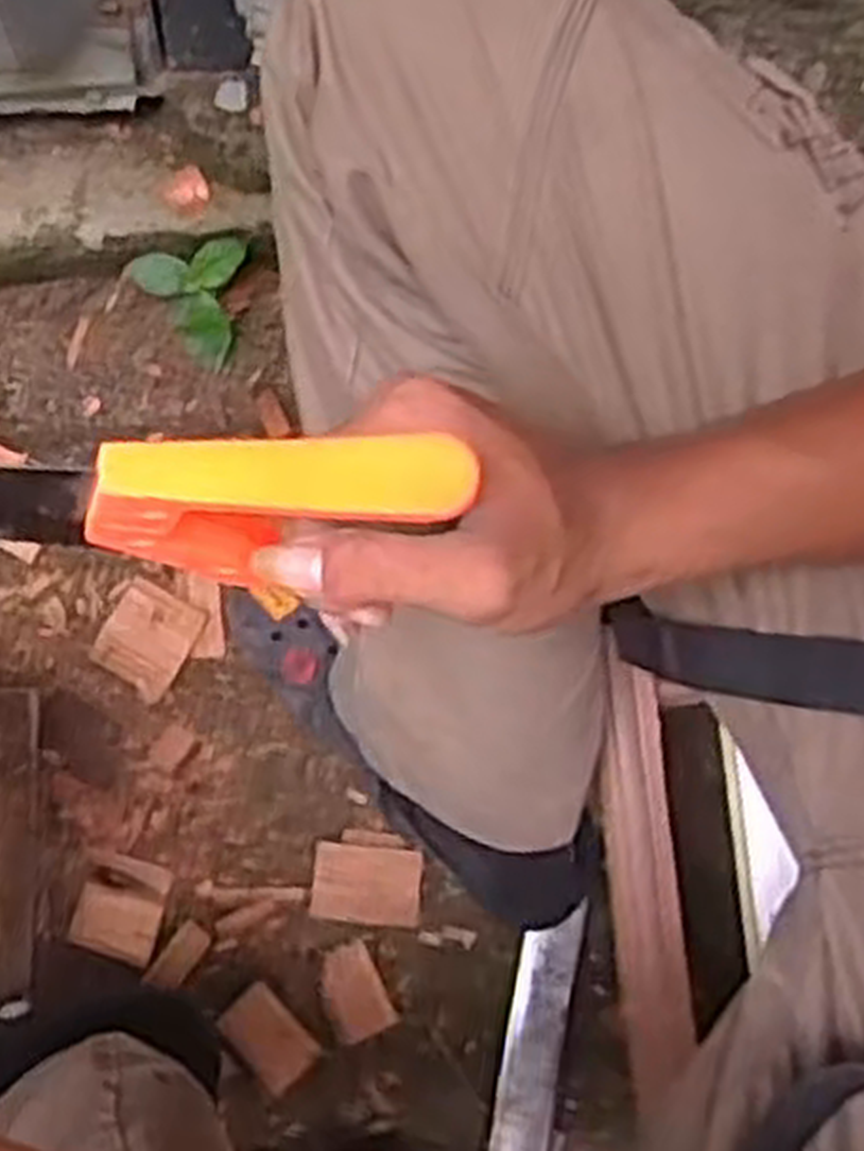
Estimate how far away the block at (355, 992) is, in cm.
76.8
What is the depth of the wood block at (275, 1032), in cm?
76.1
